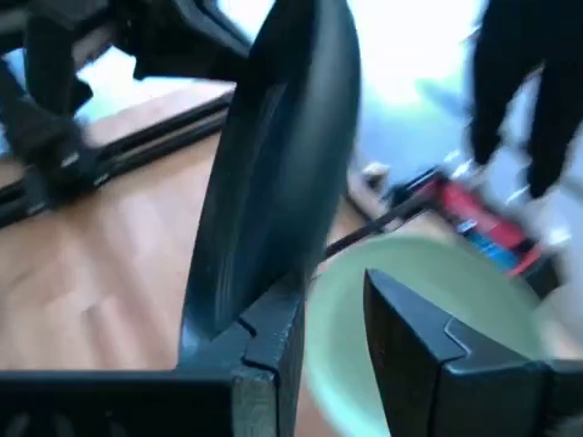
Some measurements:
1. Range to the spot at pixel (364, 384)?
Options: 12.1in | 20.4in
12.1in
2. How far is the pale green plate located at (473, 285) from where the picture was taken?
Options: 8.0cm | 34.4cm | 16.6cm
34.4cm
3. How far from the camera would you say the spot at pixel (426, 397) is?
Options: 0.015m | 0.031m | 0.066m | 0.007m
0.066m
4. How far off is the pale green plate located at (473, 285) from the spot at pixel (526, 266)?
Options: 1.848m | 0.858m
0.858m
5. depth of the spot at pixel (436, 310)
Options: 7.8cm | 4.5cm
7.8cm
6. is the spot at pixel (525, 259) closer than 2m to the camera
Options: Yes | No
Yes
